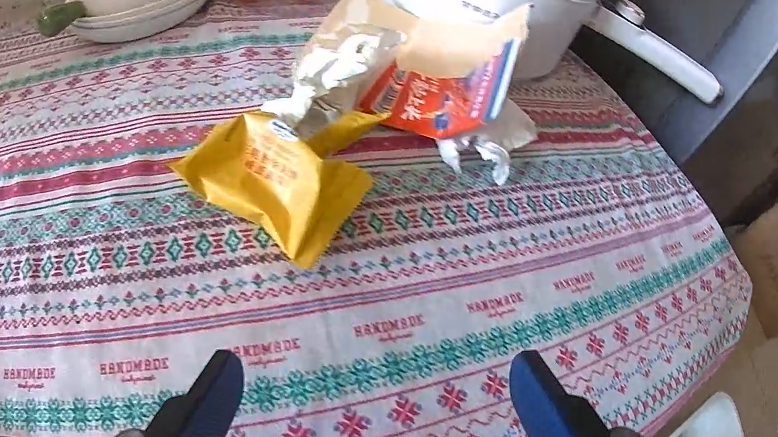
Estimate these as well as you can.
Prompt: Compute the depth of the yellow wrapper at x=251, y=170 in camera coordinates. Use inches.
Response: 8.7in

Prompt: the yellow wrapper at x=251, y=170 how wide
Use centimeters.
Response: 5.4cm

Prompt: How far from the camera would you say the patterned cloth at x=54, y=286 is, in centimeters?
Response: 18.5cm

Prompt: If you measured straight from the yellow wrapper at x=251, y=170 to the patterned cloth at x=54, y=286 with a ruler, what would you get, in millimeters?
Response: 142mm

